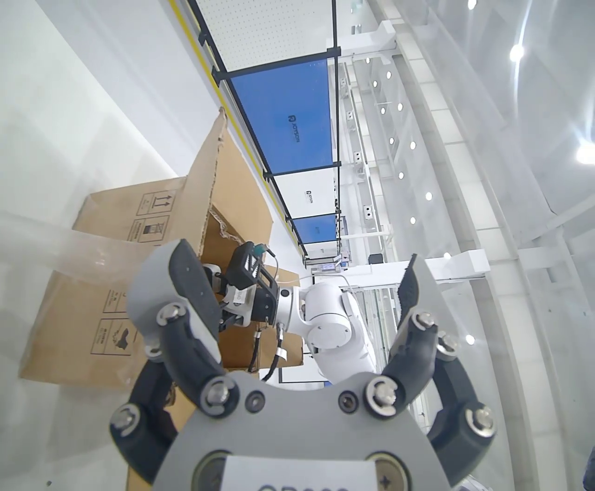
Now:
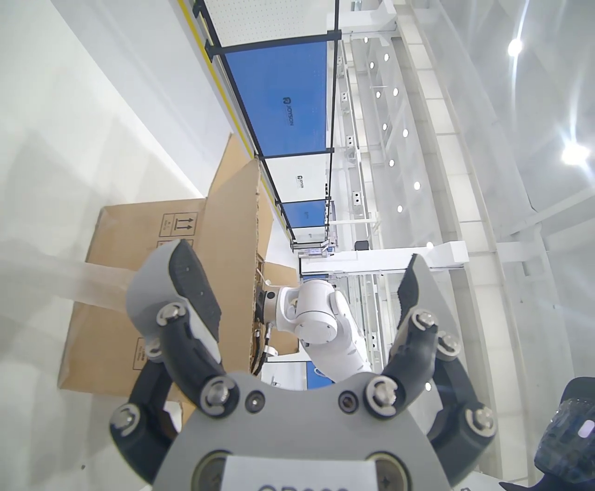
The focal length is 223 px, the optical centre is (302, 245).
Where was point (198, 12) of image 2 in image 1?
[204, 40]
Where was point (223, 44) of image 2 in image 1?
[228, 69]
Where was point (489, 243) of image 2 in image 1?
[510, 251]
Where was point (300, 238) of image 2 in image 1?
[312, 254]
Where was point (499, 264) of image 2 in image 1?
[523, 271]
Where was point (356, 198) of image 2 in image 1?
[367, 212]
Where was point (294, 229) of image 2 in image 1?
[306, 245]
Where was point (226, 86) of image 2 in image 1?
[234, 109]
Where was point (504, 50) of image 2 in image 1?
[506, 56]
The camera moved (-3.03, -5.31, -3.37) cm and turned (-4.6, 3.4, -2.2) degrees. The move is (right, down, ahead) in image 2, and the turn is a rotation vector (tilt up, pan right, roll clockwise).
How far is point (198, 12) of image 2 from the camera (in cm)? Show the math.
Match in image 1: (204, 40)
Lens distortion: too large to triangulate
Estimated depth ≈ 159.1 cm
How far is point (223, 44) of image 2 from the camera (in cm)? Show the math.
Match in image 1: (228, 69)
Lens distortion: too large to triangulate
Estimated depth ≈ 182.0 cm
